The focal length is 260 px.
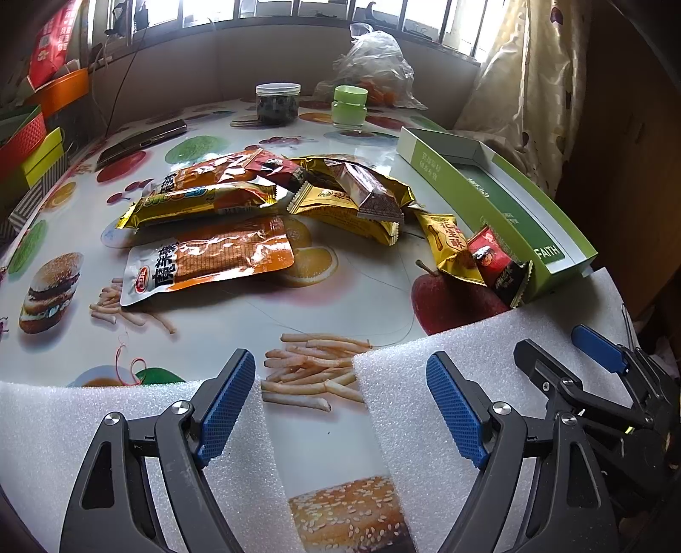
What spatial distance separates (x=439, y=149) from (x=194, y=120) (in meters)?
0.41

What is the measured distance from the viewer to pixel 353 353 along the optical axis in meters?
0.13

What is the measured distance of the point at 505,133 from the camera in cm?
56.4

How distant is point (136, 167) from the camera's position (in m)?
0.23

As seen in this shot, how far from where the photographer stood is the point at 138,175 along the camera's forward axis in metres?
0.22

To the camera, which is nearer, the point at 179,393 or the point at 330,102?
the point at 179,393

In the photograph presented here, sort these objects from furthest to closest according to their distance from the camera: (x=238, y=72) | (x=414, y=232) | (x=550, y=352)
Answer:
1. (x=238, y=72)
2. (x=414, y=232)
3. (x=550, y=352)

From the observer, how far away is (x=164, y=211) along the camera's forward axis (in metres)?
0.16

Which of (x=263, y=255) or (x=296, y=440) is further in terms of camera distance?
(x=263, y=255)

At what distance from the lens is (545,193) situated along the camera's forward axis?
20.64 inches

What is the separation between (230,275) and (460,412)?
0.449 ft

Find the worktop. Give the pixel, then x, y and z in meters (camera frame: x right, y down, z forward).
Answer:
(255, 332), at (-0.044, 0.025, 0.133)

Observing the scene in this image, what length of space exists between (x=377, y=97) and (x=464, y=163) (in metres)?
0.30

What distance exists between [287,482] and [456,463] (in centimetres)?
7.8

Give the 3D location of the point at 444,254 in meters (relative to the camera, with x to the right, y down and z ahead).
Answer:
(0.074, -0.022, 0.172)

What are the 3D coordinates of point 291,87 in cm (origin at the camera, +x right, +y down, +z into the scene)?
(-7.0, -29.3, 30.2)

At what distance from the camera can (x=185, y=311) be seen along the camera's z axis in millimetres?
133

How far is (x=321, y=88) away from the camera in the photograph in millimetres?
443
